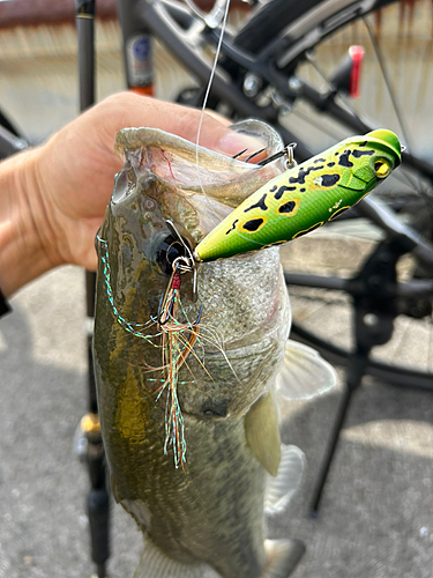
* **depth offset pixel (289, 386) relative to pixel (162, 279):** 7 cm
* **the treble hook at (186, 259) z distance from camera:** 21 cm
* **distance from camera to pixel (118, 261):** 23 cm
* **depth to pixel (142, 484):** 26 cm
* **the treble hook at (186, 259) / pixel (118, 261) distance:** 3 cm
